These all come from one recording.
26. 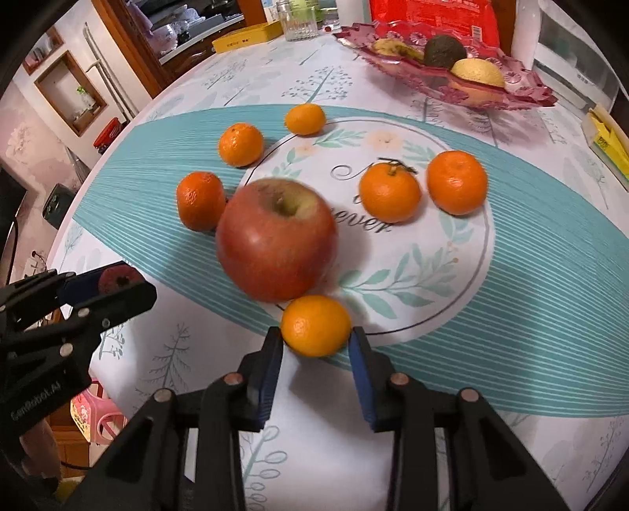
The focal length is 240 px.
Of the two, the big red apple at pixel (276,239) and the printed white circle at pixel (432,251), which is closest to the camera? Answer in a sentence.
The big red apple is closest.

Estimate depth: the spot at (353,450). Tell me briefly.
Around 109 mm.

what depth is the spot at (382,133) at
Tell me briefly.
About 188 mm from the camera.

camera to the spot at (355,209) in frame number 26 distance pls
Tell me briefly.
Depth: 163 mm.

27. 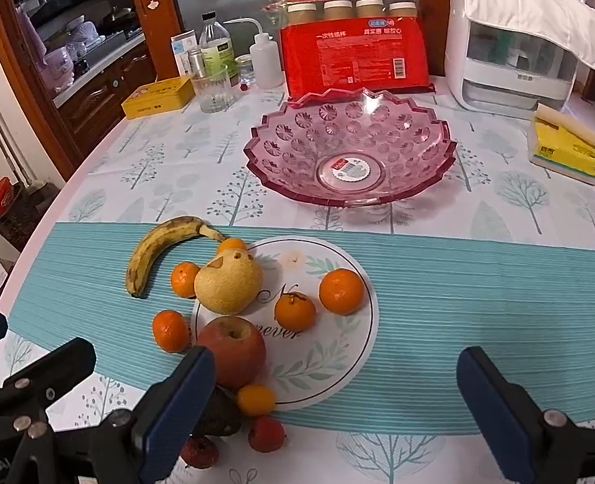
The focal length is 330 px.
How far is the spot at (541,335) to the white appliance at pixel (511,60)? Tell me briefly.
Close to 483 mm.

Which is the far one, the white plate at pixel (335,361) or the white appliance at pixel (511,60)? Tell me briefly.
The white appliance, by depth.

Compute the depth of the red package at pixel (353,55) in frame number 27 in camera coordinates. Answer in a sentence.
The depth is 541 mm.

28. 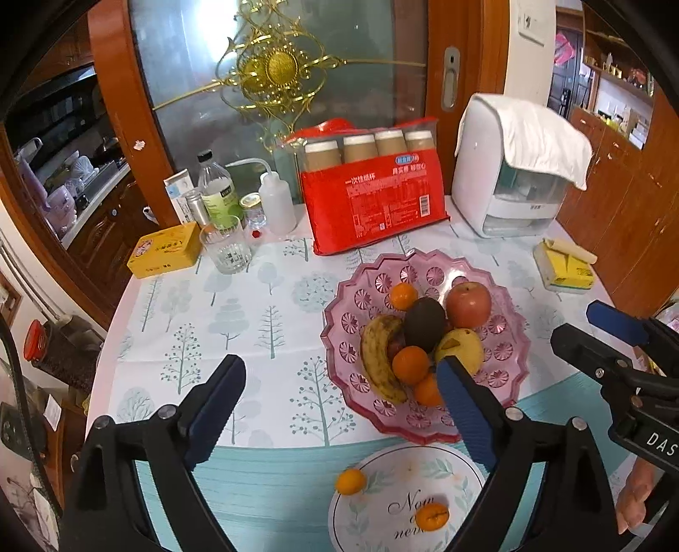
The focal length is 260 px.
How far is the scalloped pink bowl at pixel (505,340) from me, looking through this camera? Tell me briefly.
Depth: 305 mm.

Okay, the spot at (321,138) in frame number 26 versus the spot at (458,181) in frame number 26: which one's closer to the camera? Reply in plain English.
The spot at (458,181) in frame number 26, by the look of it.

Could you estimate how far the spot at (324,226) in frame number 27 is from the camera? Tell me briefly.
408 mm from the camera.

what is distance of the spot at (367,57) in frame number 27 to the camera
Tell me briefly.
Depth: 543 mm.

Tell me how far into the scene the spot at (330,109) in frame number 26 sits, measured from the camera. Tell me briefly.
Around 212 mm.

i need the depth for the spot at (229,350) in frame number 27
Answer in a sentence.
I'd estimate 268 mm.

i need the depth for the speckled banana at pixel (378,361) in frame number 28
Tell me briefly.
Roughly 296 mm.

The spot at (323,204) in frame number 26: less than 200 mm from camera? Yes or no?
yes

